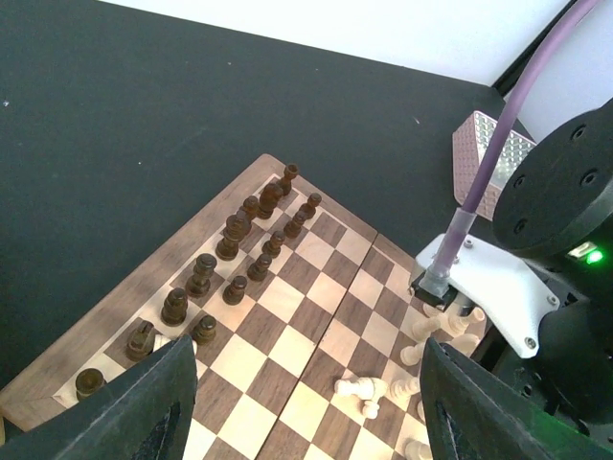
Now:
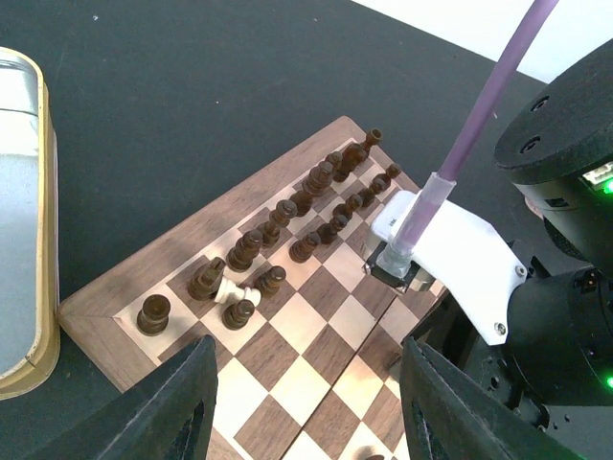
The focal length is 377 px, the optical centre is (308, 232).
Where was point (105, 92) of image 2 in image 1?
[25, 175]
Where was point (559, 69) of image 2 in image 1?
[473, 66]
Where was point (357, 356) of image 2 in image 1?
[300, 383]
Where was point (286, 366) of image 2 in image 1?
[232, 406]
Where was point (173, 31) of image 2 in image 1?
[87, 101]
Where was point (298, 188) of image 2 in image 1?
[222, 236]
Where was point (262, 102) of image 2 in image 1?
[185, 154]
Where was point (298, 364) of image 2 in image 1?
[243, 402]
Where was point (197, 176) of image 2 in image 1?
[127, 239]
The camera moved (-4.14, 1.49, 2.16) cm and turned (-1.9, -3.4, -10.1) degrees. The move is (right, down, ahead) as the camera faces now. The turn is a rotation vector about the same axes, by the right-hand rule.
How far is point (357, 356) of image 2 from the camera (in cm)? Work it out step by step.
Same point in image 1: (300, 383)
Lens distortion: small
Corrected for the turn = (300, 383) rotated by (1.9, 3.4, 10.1) degrees = (297, 367)
Parallax in x = 297 − 357 = -60 px
Pixels from centre = 297 − 308 = -11 px
Depth = (focal length × move right − pixels from centre × move ahead) ÷ parallax = (377 × (-4.14) − (-11) × 2.16) ÷ (-60) = (-1560.78 − (-23.76)) ÷ (-60) = -1537.02 ÷ (-60) = 25.6 cm
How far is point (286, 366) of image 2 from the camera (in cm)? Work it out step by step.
Same point in image 1: (232, 406)
Lens distortion: small
Corrected for the turn = (232, 406) rotated by (1.9, 3.4, 10.1) degrees = (228, 376)
Parallax in x = 228 − 286 = -58 px
Pixels from centre = 228 − 308 = -80 px
Depth = (focal length × move right − pixels from centre × move ahead) ÷ parallax = (377 × (-4.14) − (-80) × 2.16) ÷ (-58) = (-1560.78 − (-172.8)) ÷ (-58) = -1387.98 ÷ (-58) = 23.9 cm
